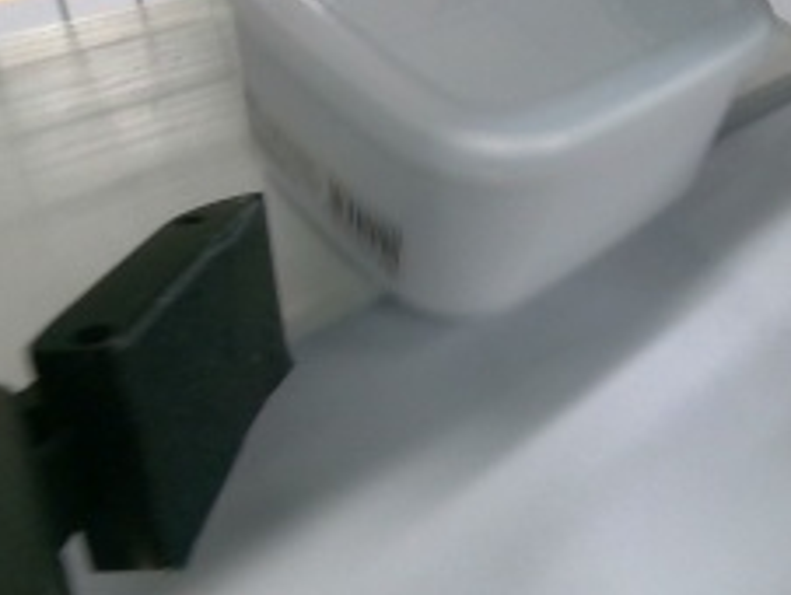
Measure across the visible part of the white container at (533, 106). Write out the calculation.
True size ≈ 13.6 cm
Edges: (259, 137), (767, 33)
Size in pixels = √((767 - 259)² + (137 - 33)²) = 519 px
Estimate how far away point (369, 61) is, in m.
0.16
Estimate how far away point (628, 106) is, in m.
0.16
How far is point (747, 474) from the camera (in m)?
0.20
